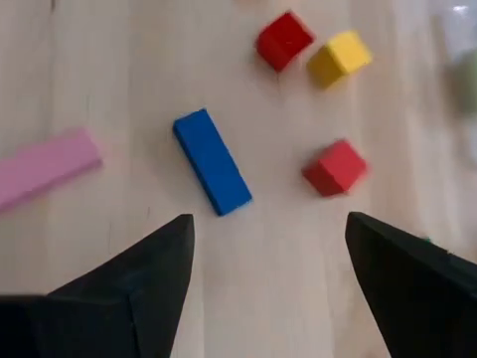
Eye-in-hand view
Q: In the camera image, the yellow cube located at (340,57) is absent from which side of the blue bar located at (210,162): left or right?
A: left
Q: To open up the sideways distance to the pink bar located at (25,171), should the arm shift left or right as seen by the wrist camera?
A: right
Q: If you rotated the image a half turn, which side of the pink bar located at (25,171) would the yellow cube located at (340,57) be on, right or left?
A: left
